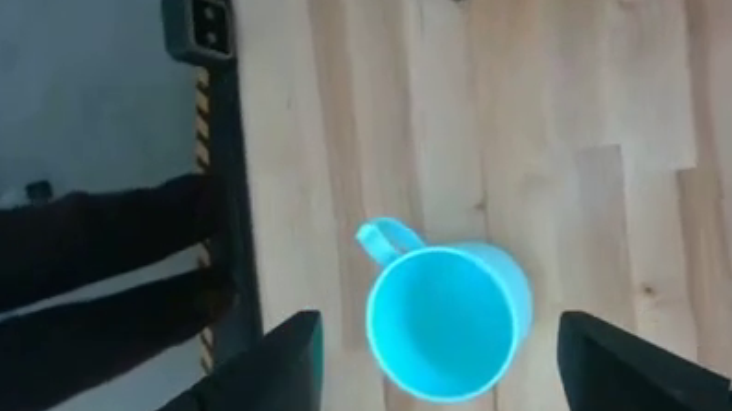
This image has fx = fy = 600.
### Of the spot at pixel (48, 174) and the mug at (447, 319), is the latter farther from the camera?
No.

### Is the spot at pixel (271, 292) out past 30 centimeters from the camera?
Yes.

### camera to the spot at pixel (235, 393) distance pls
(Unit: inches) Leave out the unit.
3

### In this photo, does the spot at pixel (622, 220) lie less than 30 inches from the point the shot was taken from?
Yes.

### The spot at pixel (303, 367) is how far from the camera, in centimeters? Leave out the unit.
8

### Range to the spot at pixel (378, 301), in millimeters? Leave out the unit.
344

